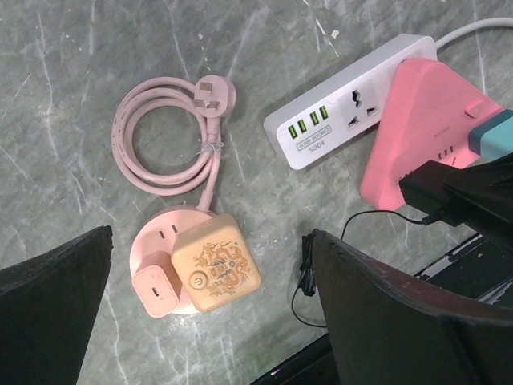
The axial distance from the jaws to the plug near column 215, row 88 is 17.7 cm.
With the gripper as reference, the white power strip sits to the right.
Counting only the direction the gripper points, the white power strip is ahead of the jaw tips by 16.6 cm.
